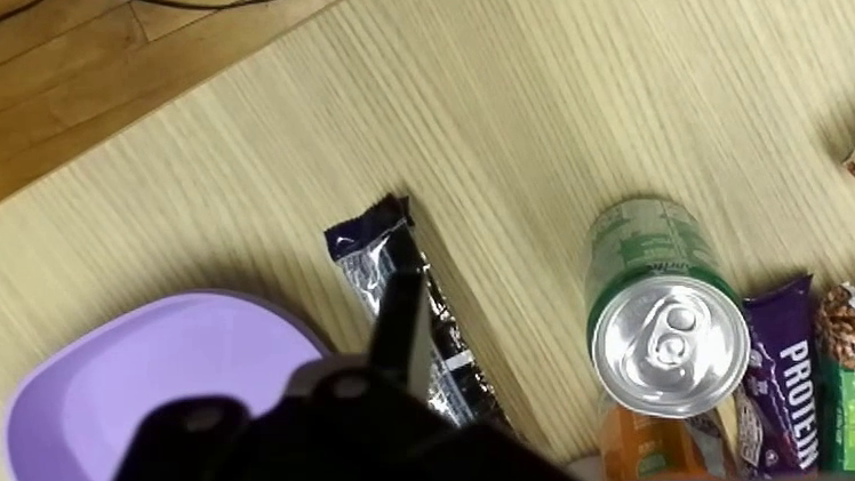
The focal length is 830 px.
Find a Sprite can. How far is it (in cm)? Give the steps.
Position in the image: (669, 338)
Endpoints: (589, 343), (721, 277)
Span in the image = sqrt((721 - 589)^2 + (343 - 277)^2) = 148 px
Actual span ≈ 5.1 cm
Distance = focal length * actual span / span in the image = 830 * 5.1 / 148 = 28.6 cm
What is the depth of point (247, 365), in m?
0.42
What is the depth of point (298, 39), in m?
0.37
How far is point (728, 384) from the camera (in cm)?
29.1
